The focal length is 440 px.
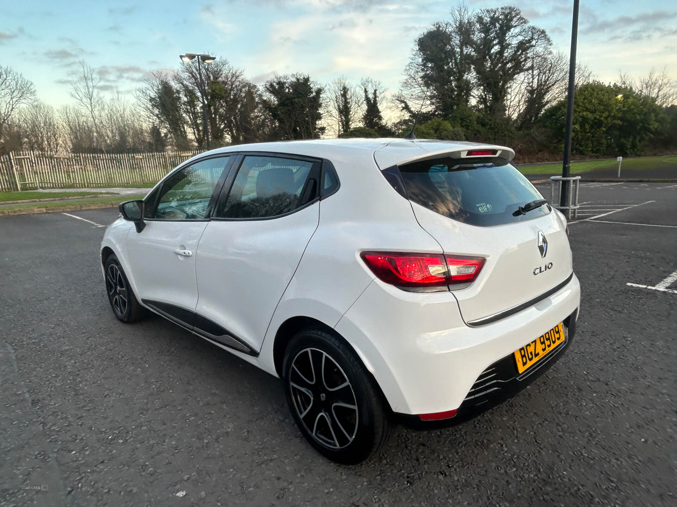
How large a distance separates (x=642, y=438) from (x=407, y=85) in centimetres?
3995

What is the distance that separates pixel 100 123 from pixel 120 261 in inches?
1438

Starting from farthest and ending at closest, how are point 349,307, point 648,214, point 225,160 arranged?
point 648,214
point 225,160
point 349,307

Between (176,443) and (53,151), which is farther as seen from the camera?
(53,151)

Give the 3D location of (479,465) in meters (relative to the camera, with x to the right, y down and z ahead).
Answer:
(0.71, 1.07, 2.24)

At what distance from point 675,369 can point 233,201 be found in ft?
10.8

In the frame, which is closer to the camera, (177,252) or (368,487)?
(368,487)

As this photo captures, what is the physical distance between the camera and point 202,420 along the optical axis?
2.67m

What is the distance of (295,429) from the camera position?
259 centimetres

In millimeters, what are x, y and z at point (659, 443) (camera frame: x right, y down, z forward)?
(1718, 1015, 2365)

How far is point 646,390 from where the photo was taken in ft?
9.47

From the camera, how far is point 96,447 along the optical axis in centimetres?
242

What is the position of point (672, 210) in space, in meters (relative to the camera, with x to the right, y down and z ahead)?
(8.12, -1.04, 10.75)

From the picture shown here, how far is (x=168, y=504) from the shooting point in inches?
79.6

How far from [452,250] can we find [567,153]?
10941 millimetres

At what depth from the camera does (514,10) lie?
36.1 m

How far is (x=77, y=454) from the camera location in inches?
93.2

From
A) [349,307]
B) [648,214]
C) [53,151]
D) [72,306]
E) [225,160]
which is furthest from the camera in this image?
[53,151]

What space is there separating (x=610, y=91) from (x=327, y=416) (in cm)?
4344

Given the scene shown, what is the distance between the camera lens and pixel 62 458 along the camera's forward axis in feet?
7.67

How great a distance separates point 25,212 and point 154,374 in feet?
42.9

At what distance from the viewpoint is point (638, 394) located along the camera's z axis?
2836 mm
